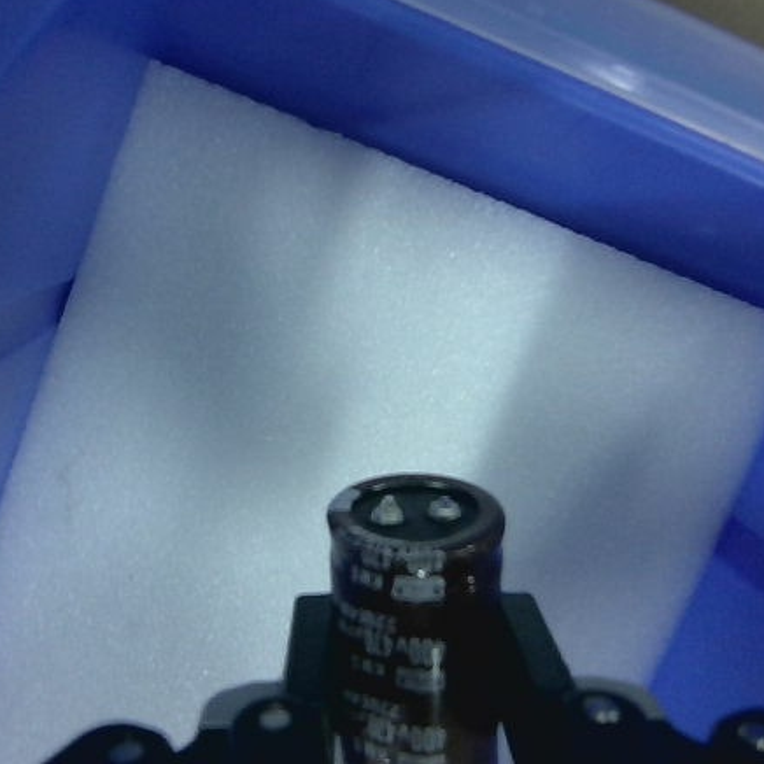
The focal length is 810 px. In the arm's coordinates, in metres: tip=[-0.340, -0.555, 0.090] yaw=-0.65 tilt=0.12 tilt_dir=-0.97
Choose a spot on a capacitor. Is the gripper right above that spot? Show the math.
Capacitor: at (416, 537)
Spot straight below the gripper: (414, 642)
Gap right in the image: about -0.002 m
Gap up in the image: about 0.027 m
Image right, in the arm's axes = (cos(yaw), sin(yaw)) = (cos(-0.65), sin(-0.65)) = (0.796, -0.605)
Image up, in the arm's axes = (-sin(yaw), cos(yaw)) = (0.605, 0.796)
Move = gap right * image right + gap up * image up = -0.002 * (0.796, -0.605) + 0.027 * (0.605, 0.796) = (0.015, 0.023) m
Goal = tip + move = (-0.340, -0.555) + (0.015, 0.023) = (-0.325, -0.532) m
Distance to move = sqrt(0.015^2 + 0.023^2) = 0.027 m
Lined up (within 0.02 m)? 0.027 >= 0.02, so no
